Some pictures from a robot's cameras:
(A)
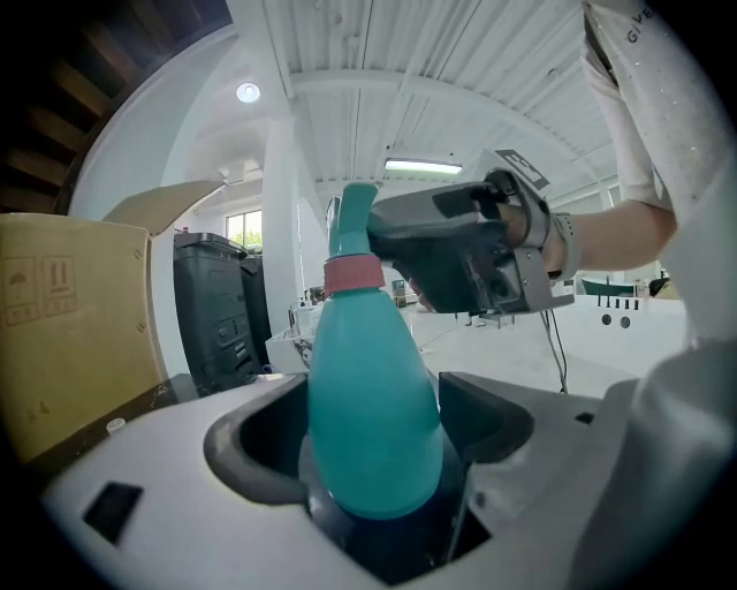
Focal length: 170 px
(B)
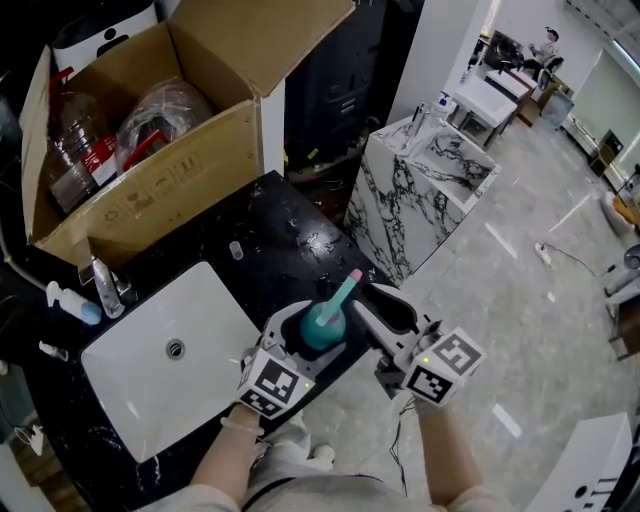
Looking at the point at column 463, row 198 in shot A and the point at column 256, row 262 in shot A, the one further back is the point at column 256, row 262 in shot A.
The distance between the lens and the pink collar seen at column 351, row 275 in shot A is 0.10 m.
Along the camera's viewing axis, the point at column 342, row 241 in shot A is 0.11 m out.
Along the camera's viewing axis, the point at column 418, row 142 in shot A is 1.91 m out.
